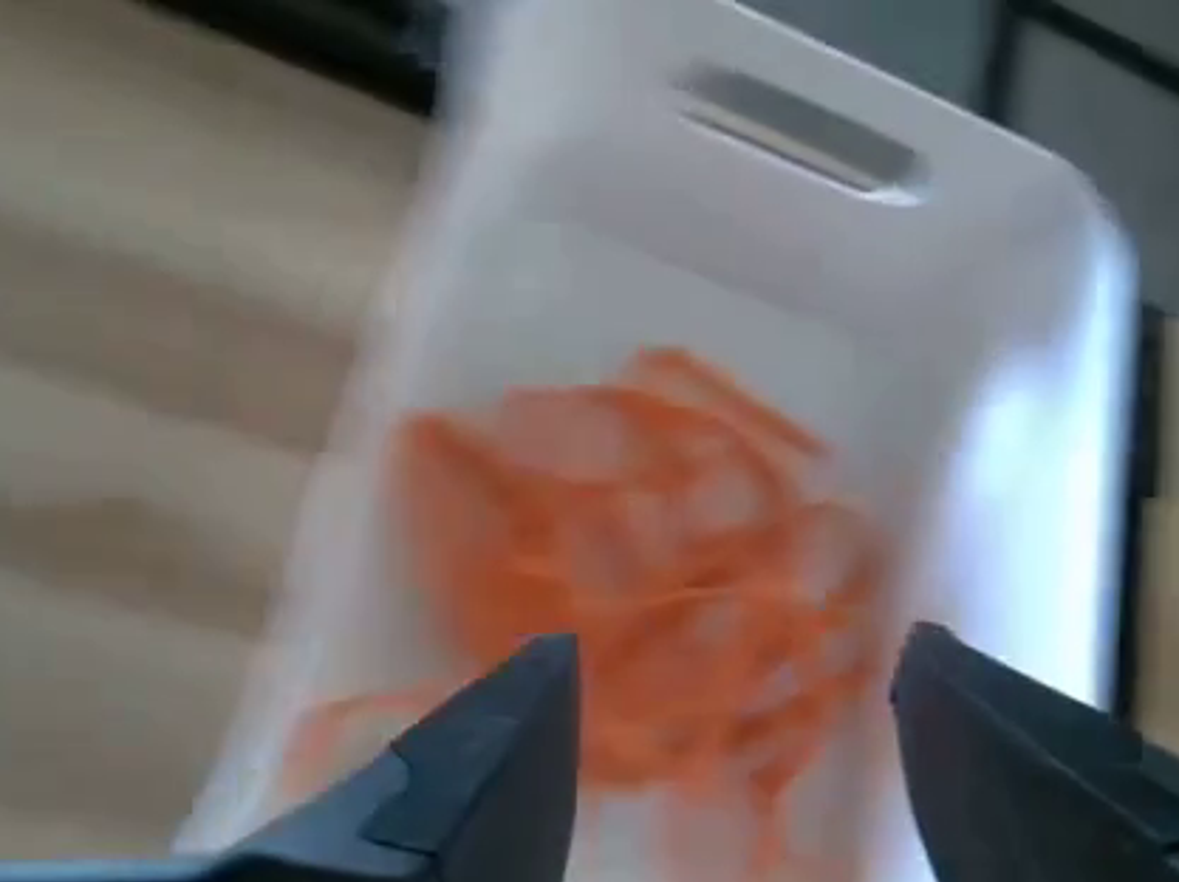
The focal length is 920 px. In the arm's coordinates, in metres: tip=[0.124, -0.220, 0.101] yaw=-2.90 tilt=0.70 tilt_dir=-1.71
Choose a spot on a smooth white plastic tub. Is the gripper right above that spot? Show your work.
Smooth white plastic tub: pixel (900, 284)
Going straight down, the gripper lands at: (561, 717)
Gap right in the image ≈ 0.076 m
Gap up in the image ≈ 0.106 m
Image right, in the arm's axes = (cos(yaw), sin(yaw)) = (cos(-2.90), sin(-2.90)) = (-0.971, -0.239)
Image up, in the arm's axes = (-sin(yaw), cos(yaw)) = (0.239, -0.971)
Move = gap right × image right + gap up × image up = 0.076 × (-0.971, -0.239) + 0.106 × (0.239, -0.971) = (-0.048, -0.121) m
New position = tip + move = (0.124, -0.220) + (-0.048, -0.121) = (0.076, -0.341) m
Distance to move = √((-0.048)² + (-0.121)²) = 0.130 m
Lined up (within 0.02 m)? 0.130 ≥ 0.02, so no
